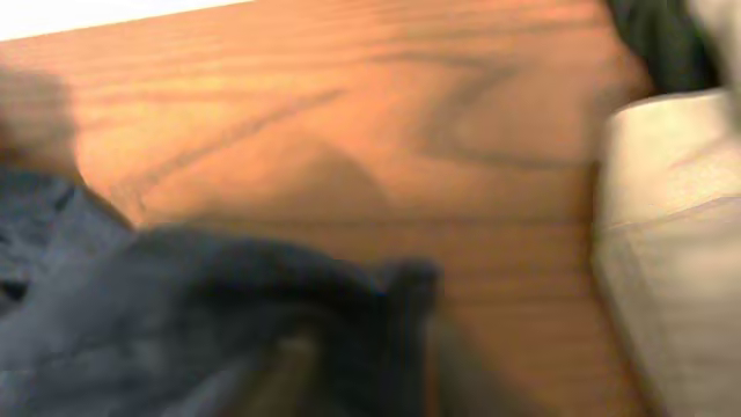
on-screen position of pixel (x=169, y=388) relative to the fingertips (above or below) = Below.
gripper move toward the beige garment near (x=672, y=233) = Right 8.9 cm; up 1.9 cm; forward 2.4 cm.
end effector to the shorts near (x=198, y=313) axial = 3.4 cm.
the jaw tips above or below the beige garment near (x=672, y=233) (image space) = Below.
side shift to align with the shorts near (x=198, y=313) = Left 6.0 cm.
